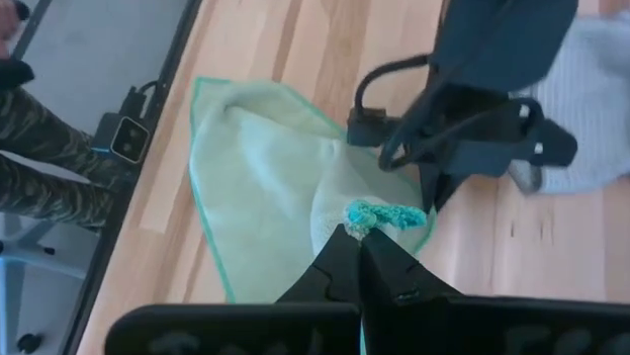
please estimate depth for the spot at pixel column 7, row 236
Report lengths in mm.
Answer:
~1042mm.
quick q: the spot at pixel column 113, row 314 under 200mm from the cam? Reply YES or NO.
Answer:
NO.
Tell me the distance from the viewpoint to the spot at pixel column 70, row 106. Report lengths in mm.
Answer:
~1375mm.
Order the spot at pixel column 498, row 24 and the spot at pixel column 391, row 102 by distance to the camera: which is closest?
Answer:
The spot at pixel column 498, row 24.
